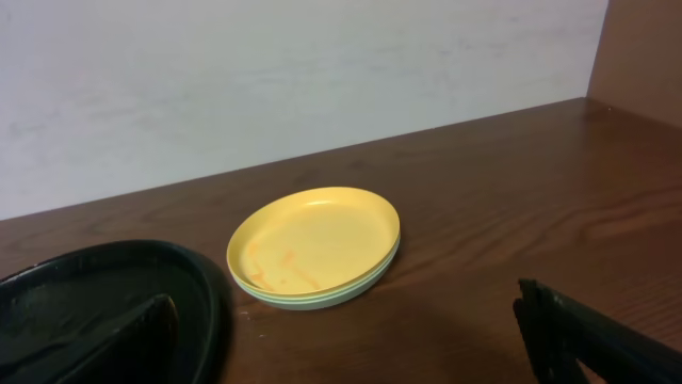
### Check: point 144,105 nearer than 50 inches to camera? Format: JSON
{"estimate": true}

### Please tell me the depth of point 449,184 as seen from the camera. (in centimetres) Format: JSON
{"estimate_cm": 47}

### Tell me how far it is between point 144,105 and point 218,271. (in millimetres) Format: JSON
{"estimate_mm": 322}

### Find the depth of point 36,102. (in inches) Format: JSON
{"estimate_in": 20}

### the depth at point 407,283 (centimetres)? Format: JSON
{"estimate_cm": 33}

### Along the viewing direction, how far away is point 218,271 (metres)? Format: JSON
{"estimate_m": 0.39}

